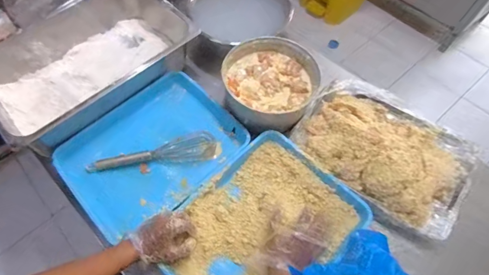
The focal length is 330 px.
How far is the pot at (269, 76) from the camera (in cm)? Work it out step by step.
Opposite edges: (221, 80), (320, 80)
Actual size ≈ 25.1 cm
Size in pixels = 320 - 221 = 99 px
Depth = focal length · actual size / size in pixels = 330 · 25.1 / 99 = 83.7 cm
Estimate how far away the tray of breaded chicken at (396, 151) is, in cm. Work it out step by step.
Opposite edges: (306, 111), (460, 206)
Actual size ≈ 41.3 cm
Size in pixels = √((460 - 306)² + (206 - 111)²) = 181 px
Depth = focal length · actual size / size in pixels = 330 · 41.3 / 181 = 75.3 cm
